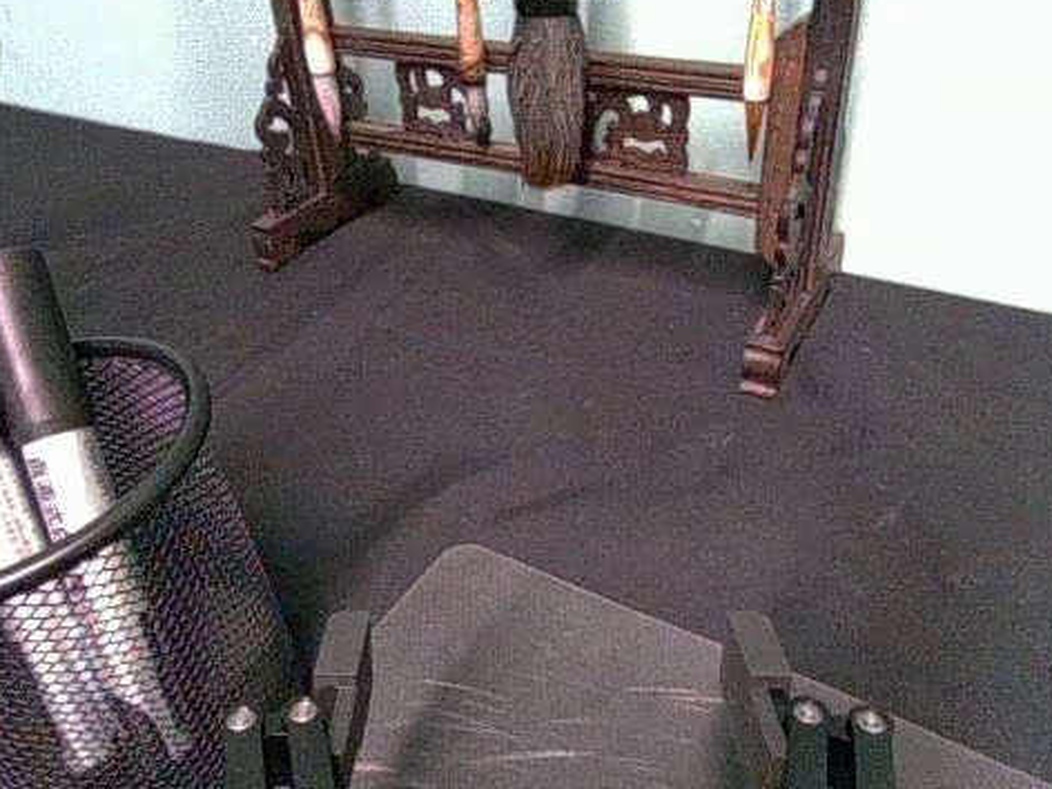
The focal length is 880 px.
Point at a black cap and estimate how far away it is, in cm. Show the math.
Pixel: (10, 284)
Opposite edges: (1, 251), (54, 433)
Apparent size = sqrt((54 - 1)^2 + (433 - 251)^2) = 190 px
True size: about 4.4 cm
Depth = focal length * true size / apparent size = 880 * 4.4 / 190 = 20.4 cm
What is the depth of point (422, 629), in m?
0.255
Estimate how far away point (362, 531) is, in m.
0.290
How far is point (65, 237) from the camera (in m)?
0.500
